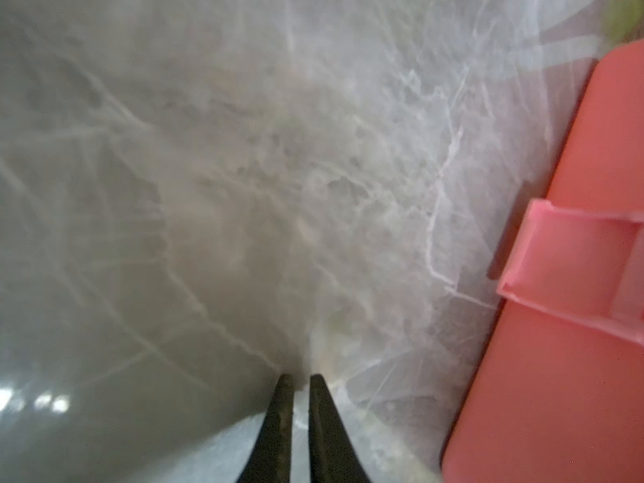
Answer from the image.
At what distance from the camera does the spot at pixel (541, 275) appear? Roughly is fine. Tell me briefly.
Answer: It's roughly 143 mm from the lens.
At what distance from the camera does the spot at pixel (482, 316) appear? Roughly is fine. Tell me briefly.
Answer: It's roughly 155 mm from the lens.
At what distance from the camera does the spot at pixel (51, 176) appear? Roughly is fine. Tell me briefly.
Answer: It's roughly 57 mm from the lens.
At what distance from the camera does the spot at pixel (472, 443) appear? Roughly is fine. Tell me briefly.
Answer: It's roughly 150 mm from the lens.
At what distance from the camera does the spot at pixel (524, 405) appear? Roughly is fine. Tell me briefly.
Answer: It's roughly 140 mm from the lens.
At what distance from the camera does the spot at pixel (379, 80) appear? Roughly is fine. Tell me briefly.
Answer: It's roughly 97 mm from the lens.
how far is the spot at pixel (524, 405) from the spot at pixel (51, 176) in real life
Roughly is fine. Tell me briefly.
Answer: approx 199 mm
